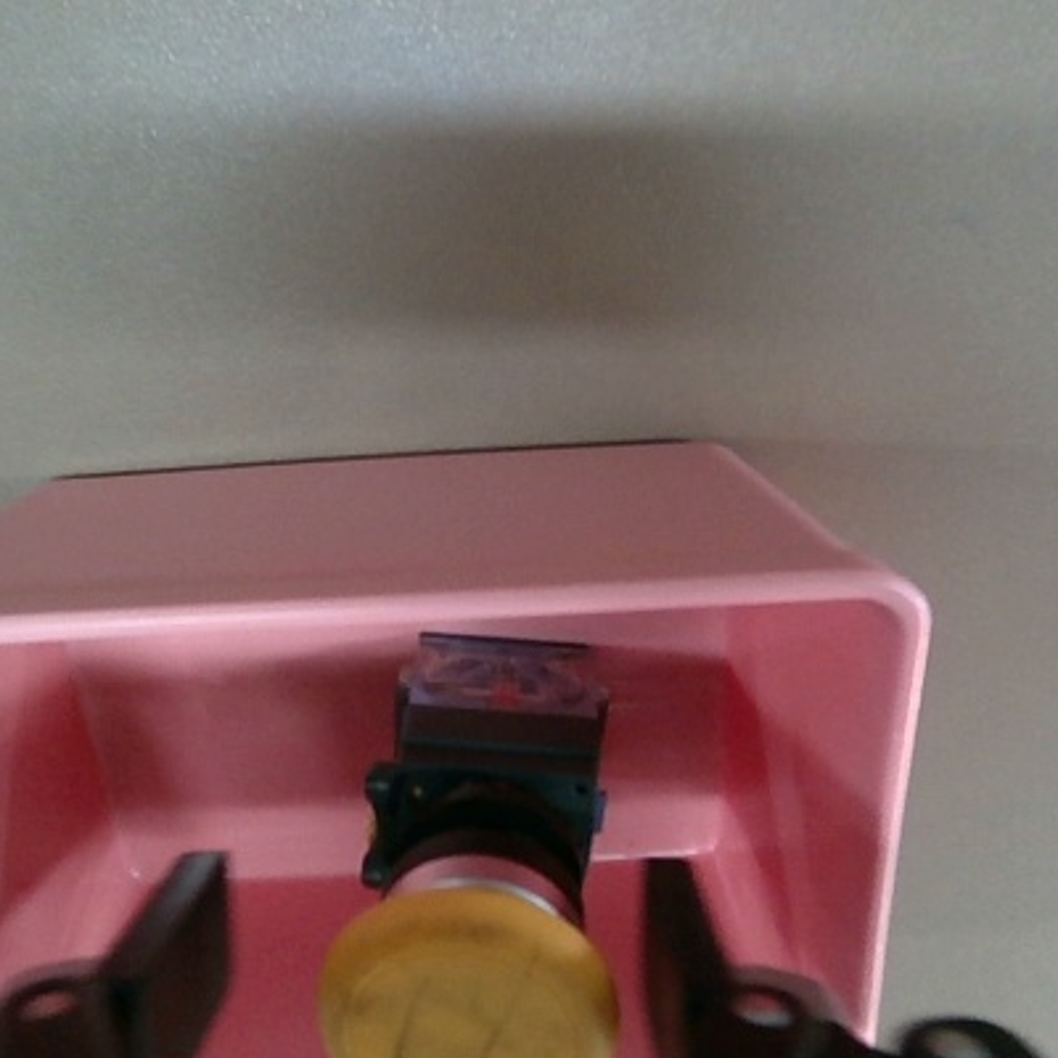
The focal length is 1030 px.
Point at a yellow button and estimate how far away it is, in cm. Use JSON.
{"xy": [469, 1011], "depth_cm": 12.4}
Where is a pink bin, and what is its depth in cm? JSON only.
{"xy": [136, 673], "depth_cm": 19.7}
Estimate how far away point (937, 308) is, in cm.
17.3
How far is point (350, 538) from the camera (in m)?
0.14
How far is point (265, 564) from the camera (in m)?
0.13
